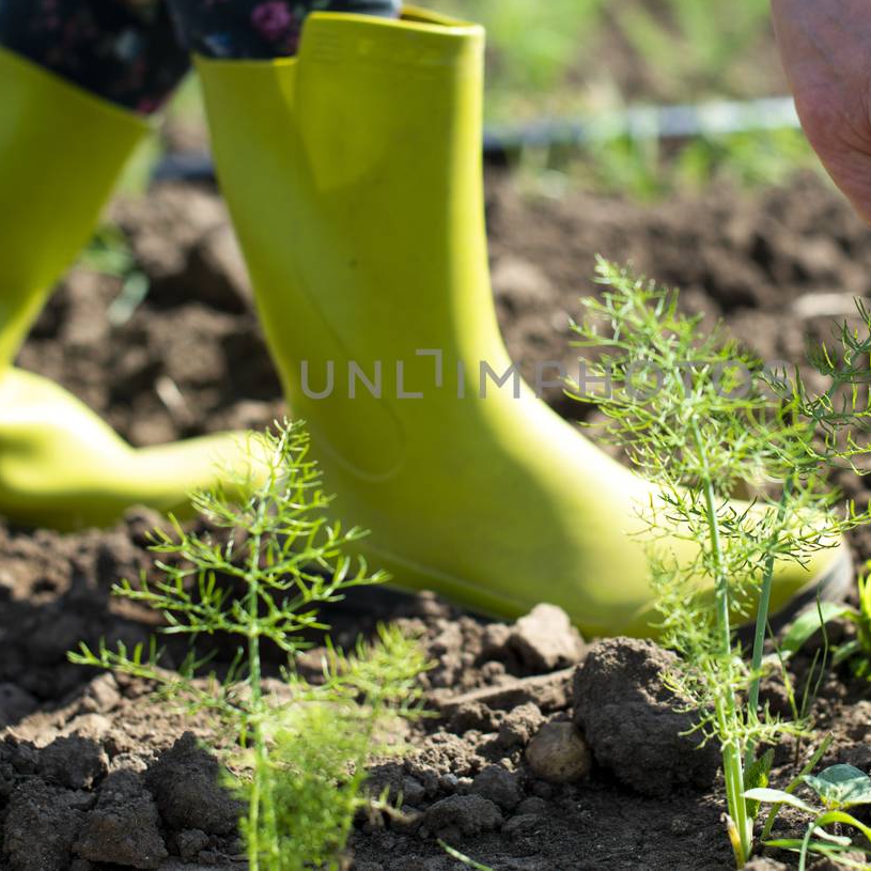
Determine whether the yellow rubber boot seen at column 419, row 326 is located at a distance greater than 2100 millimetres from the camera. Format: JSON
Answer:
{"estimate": false}
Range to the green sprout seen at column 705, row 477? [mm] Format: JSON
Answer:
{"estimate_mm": 822}
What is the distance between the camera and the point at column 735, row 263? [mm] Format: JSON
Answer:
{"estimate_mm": 1483}
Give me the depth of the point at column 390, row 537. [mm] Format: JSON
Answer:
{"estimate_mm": 1054}
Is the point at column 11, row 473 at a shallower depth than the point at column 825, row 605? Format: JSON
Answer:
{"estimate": false}
